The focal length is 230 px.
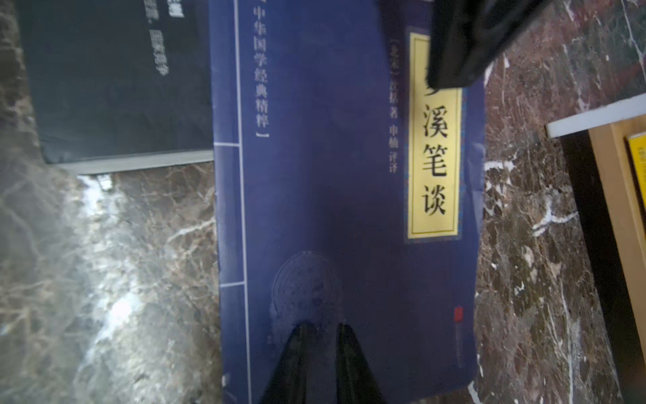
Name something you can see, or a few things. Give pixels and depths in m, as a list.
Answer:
- navy book (332, 174): 0.097 m

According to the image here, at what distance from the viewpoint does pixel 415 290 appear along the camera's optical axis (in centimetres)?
11.3

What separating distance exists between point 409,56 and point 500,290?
160mm

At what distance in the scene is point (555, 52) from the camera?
0.684ft

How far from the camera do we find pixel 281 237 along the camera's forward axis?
0.091 metres

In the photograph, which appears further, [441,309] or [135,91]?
[441,309]

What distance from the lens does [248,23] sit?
0.278ft

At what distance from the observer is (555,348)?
0.592 ft

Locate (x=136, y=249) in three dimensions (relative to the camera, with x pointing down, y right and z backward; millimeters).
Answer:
(15, -74, -91)

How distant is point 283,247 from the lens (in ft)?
0.298

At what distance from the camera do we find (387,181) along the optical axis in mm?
106

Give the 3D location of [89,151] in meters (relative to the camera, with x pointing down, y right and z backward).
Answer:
(-0.018, -0.078, -0.076)

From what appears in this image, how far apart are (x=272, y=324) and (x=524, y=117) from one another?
23.9 cm

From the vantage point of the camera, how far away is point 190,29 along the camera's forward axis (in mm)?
89

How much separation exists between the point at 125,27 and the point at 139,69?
1.5cm

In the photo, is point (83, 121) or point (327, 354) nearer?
point (83, 121)

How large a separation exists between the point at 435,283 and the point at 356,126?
83 millimetres
